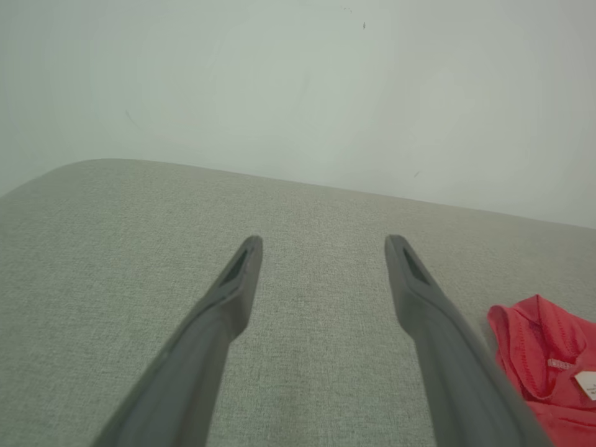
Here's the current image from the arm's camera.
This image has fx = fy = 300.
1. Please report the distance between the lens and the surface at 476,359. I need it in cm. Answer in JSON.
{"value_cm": 5.9}
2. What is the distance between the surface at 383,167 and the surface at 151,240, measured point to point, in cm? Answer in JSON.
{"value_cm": 49.1}
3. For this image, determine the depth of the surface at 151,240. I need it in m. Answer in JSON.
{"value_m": 0.296}
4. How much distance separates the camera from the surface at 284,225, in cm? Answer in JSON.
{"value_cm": 34.6}
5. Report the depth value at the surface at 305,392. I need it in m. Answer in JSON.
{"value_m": 0.192}
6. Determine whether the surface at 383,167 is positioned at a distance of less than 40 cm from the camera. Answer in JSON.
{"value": false}
